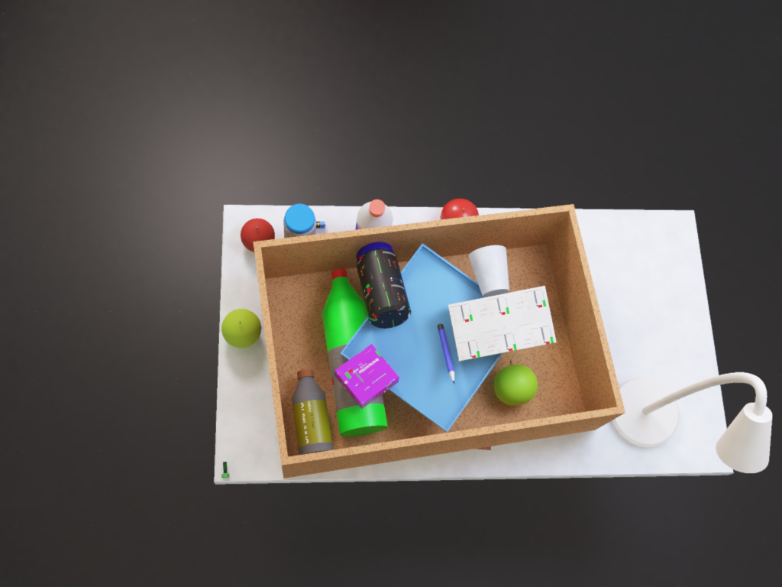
Question: Quick one: depth of the tray seen at 423,342? (in meters)
Answer: 1.63 meters

Question: Which of these is closer to the viewer: the spot at pixel 486,360 or the spot at pixel 289,3?
Answer: the spot at pixel 486,360

Question: Estimate the distance from the camera to the cup seen at 491,270. (in meters)
Answer: 1.61 meters

Question: what depth is the box seen at 366,376 at
(in meters)
Answer: 1.57 meters

Question: Can you tell me which is farther away, the spot at pixel 660,409 or the spot at pixel 532,484?
Answer: the spot at pixel 532,484

Question: depth of the spot at pixel 371,194
(in meters)
Answer: 2.56 meters

